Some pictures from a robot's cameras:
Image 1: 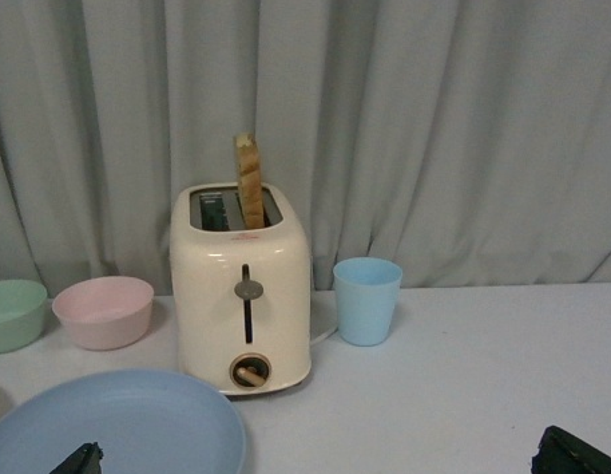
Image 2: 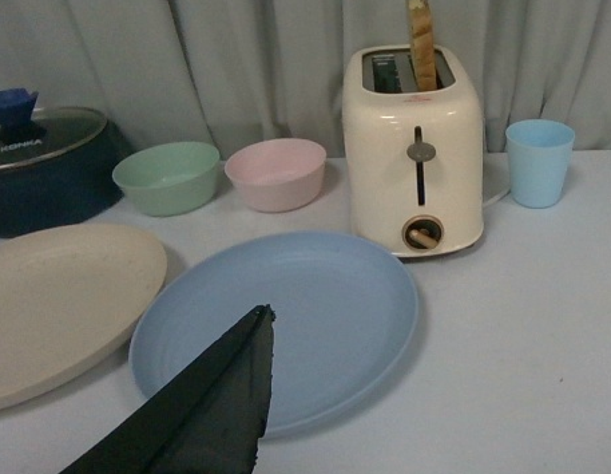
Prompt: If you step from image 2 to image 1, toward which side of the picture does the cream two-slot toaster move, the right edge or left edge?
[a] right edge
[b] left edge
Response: b

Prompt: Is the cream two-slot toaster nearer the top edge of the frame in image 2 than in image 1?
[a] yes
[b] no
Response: a

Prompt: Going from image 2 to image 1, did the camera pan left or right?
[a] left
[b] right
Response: b

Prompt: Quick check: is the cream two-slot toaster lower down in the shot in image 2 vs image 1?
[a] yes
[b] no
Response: b

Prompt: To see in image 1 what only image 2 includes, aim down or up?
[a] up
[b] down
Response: b

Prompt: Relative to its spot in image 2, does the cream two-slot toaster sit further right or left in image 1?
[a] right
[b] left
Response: b

